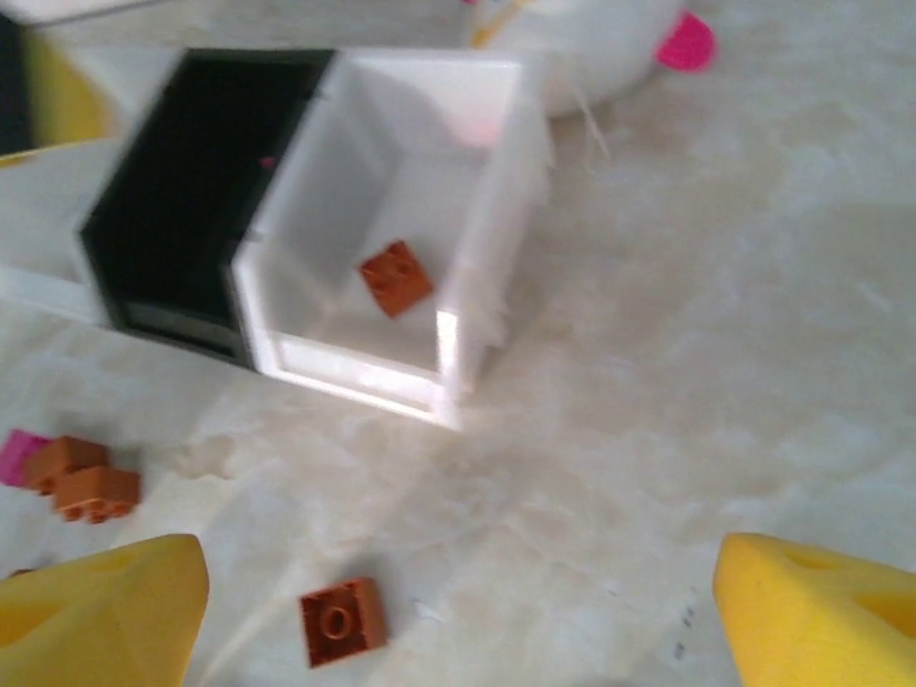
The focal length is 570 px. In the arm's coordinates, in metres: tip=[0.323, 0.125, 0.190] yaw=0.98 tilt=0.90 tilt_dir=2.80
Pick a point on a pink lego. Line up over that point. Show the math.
Pink lego: pixel (20, 444)
Going straight down, the gripper lands at: (581, 582)
Gap right in the image ≈ -0.323 m
Gap up in the image ≈ 0.080 m
Image right, in the arm's axes = (cos(yaw), sin(yaw)) = (cos(0.98), sin(0.98)) = (0.557, 0.830)
Image up, in the arm's axes = (-sin(yaw), cos(yaw)) = (-0.830, 0.557)
Move = gap right * image right + gap up * image up = -0.323 * (0.557, 0.830) + 0.080 * (-0.830, 0.557) = (-0.246, -0.224) m
Target = tip + move = (0.323, 0.125) + (-0.246, -0.224) = (0.077, -0.099) m
Length of the move = sqrt((-0.246)^2 + (-0.224)^2) = 0.333 m
Lined up before moving (within 0.02 m)? 0.333 >= 0.02, so no
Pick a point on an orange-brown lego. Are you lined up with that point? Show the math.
Orange-brown lego: pixel (341, 614)
Going straight down, the gripper lands at: (581, 582)
Gap right in the image ≈ -0.109 m
Gap up in the image ≈ -0.013 m
Image right, in the arm's axes = (cos(yaw), sin(yaw)) = (cos(0.98), sin(0.98)) = (0.557, 0.830)
Image up, in the arm's axes = (-sin(yaw), cos(yaw)) = (-0.830, 0.557)
Move = gap right * image right + gap up * image up = -0.109 * (0.557, 0.830) + (-0.013) * (-0.830, 0.557) = (-0.050, -0.098) m
Target = tip + move = (0.323, 0.125) + (-0.050, -0.098) = (0.273, 0.027) m
Length of the move = sqrt((-0.050)^2 + (-0.098)^2) = 0.110 m
Lined up (within 0.02 m)? 0.110 >= 0.02, so no
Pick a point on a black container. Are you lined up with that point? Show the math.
Black container: pixel (163, 232)
Going straight down, the gripper lands at: (581, 582)
Gap right in the image ≈ -0.240 m
Gap up in the image ≈ 0.209 m
Image right, in the arm's axes = (cos(yaw), sin(yaw)) = (cos(0.98), sin(0.98)) = (0.557, 0.830)
Image up, in the arm's axes = (-sin(yaw), cos(yaw)) = (-0.830, 0.557)
Move = gap right * image right + gap up * image up = -0.240 * (0.557, 0.830) + 0.209 * (-0.830, 0.557) = (-0.307, -0.083) m
Target = tip + move = (0.323, 0.125) + (-0.307, -0.083) = (0.016, 0.042) m
Length of the move = sqrt((-0.307)^2 + (-0.083)^2) = 0.318 m
Lined up (within 0.02 m)? 0.318 >= 0.02, so no
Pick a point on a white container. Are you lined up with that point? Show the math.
White container: pixel (421, 146)
Going straight down, the gripper lands at: (581, 582)
Gap right in the image ≈ -0.074 m
Gap up in the image ≈ 0.255 m
Image right, in the arm's axes = (cos(yaw), sin(yaw)) = (cos(0.98), sin(0.98)) = (0.557, 0.830)
Image up, in the arm's axes = (-sin(yaw), cos(yaw)) = (-0.830, 0.557)
Move = gap right * image right + gap up * image up = -0.074 * (0.557, 0.830) + 0.255 * (-0.830, 0.557) = (-0.253, 0.081) m
Target = tip + move = (0.323, 0.125) + (-0.253, 0.081) = (0.070, 0.206) m
Length of the move = sqrt((-0.253)^2 + 0.081^2) = 0.266 m
Lined up (within 0.02 m)? 0.266 >= 0.02, so no
